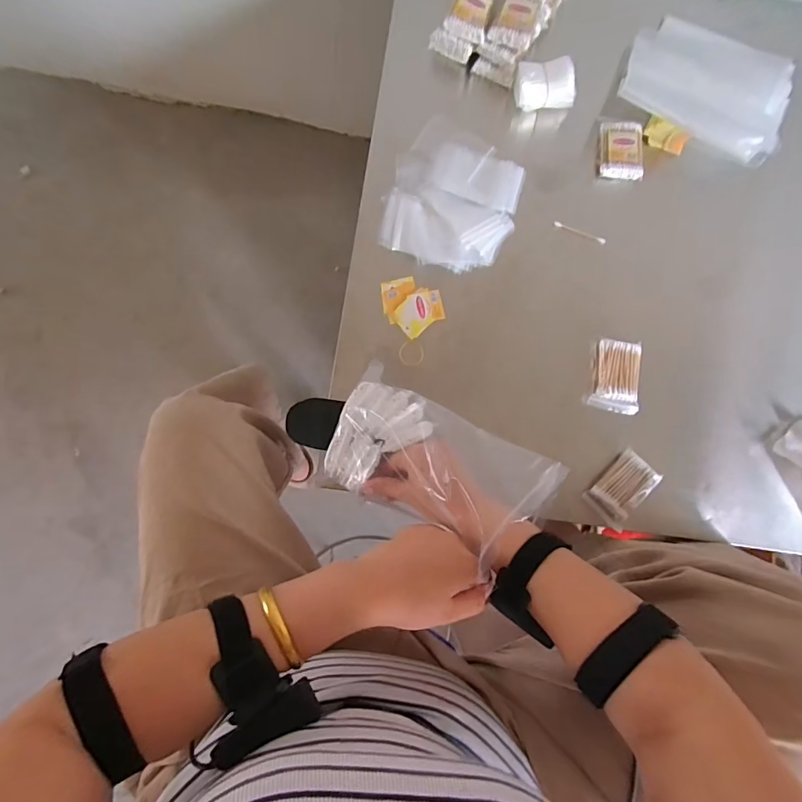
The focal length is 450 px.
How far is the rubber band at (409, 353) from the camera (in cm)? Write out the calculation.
Edge pixels: (411, 340), (411, 367)
Real size ~ 3.5 cm
Size in pixels = 367 - 340 = 27 px
Distance = focal length * real size / size in pixels = 450 * 3.5 / 27 = 58.3 cm
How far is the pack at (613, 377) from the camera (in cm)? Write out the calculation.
Edge pixels: (612, 339), (612, 412)
Real size ~ 9.6 cm
Size in pixels = 412 - 339 = 73 px
Distance = focal length * real size / size in pixels = 450 * 9.6 / 73 = 59.2 cm
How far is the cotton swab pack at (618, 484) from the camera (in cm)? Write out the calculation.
Edge pixels: (646, 462), (600, 514)
Real size ~ 8.7 cm
Size in pixels = sqrt((646 - 600)**2 + (514 - 462)**2) = 69 px
Distance = focal length * real size / size in pixels = 450 * 8.7 / 69 = 56.7 cm
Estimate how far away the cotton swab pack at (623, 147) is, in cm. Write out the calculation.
Edge pixels: (620, 121), (620, 180)
Real size ~ 8.0 cm
Size in pixels = 180 - 121 = 59 px
Distance = focal length * real size / size in pixels = 450 * 8.0 / 59 = 61.0 cm
